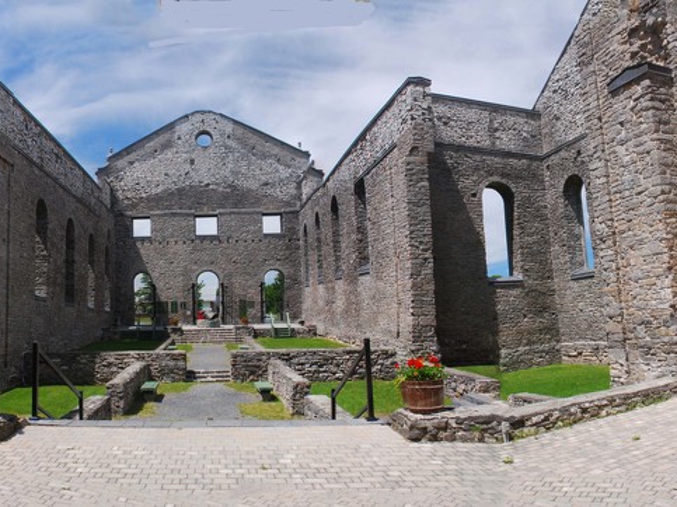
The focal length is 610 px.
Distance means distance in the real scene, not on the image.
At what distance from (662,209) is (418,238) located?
25.0 ft

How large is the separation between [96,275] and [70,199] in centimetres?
507

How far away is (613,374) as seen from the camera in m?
10.8

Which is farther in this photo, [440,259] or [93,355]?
[440,259]

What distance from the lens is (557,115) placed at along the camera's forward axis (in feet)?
63.7

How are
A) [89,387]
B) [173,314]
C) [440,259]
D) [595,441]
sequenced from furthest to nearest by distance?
[173,314] → [440,259] → [89,387] → [595,441]

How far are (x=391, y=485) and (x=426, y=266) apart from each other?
11.7m

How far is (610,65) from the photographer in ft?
36.3

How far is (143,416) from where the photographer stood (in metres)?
11.5

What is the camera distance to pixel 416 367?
27.5 feet

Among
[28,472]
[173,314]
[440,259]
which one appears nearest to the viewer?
[28,472]

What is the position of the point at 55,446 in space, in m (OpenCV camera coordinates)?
(-3.13, 2.16, 6.27)

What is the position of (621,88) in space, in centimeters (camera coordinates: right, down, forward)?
(407, -248, 1051)

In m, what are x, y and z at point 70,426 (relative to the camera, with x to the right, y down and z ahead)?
(-3.40, 2.23, 7.24)

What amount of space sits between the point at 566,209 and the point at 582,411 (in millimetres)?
11648

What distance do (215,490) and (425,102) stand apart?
14399 mm

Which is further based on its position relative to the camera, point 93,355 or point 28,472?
point 93,355

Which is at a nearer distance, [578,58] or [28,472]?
[28,472]

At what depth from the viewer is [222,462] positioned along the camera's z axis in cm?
598

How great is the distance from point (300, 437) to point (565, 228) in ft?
44.5

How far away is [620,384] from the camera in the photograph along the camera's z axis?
413 inches

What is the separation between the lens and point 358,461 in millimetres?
6330

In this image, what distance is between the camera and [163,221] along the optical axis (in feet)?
97.1
